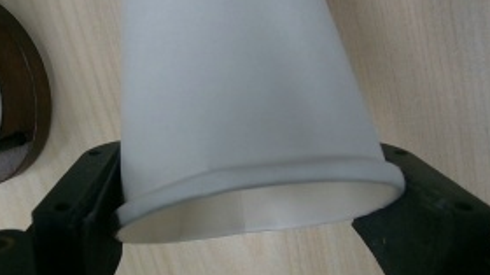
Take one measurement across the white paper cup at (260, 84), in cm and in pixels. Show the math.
Physical size ≈ 4.3 cm
Edges: (123, 84), (356, 84)
Apparent size = 356 - 123 = 233 px
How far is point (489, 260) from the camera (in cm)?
6.1
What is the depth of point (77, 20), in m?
0.181
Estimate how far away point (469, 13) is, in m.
0.135
